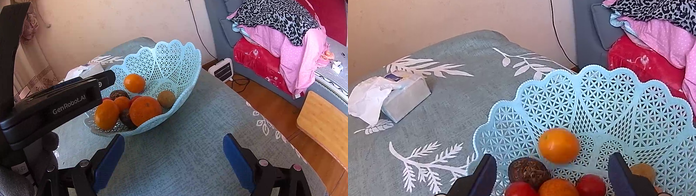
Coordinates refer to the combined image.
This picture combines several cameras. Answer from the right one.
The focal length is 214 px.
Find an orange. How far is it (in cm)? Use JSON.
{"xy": [559, 146], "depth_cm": 19.6}
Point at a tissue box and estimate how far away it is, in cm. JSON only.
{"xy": [398, 95], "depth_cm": 28.7}
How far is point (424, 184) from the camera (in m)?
0.205
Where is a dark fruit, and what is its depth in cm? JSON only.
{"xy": [529, 173], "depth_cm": 18.5}
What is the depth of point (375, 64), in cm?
78.9
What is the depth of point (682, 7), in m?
0.916
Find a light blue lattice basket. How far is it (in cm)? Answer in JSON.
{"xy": [624, 102], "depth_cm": 23.9}
